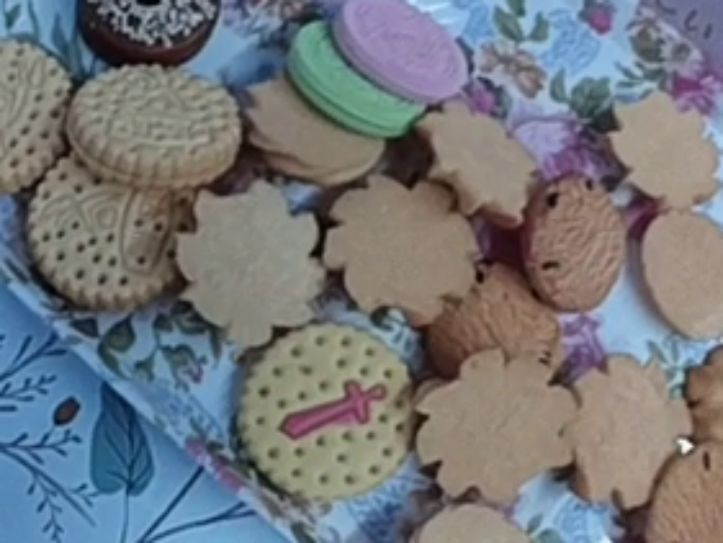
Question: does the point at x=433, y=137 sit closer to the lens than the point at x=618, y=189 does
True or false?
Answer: True

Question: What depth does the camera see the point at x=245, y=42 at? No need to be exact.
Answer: 27 centimeters, roughly.

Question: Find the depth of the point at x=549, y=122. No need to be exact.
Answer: Depth: 28 centimeters.

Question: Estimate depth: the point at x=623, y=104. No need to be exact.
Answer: Its depth is about 27 centimeters.

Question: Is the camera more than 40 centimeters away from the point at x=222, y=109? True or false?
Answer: False

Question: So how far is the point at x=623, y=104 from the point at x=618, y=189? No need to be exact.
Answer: About 3 centimeters.

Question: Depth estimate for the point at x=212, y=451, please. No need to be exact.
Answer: It's roughly 22 centimeters from the lens.

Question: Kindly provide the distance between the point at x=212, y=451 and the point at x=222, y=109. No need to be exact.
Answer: About 9 centimeters apart.

